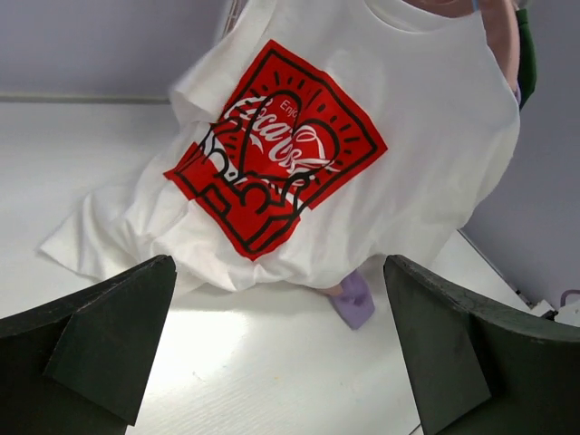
Between pixel (24, 275) and pixel (307, 33), the one lying at greater depth is pixel (307, 33).
Pixel (558, 188) is at a depth of 0.705m.
Seen from the camera, pixel (356, 323) lies at a depth of 0.527m.
The range from the camera to pixel (345, 322) is 0.529m.
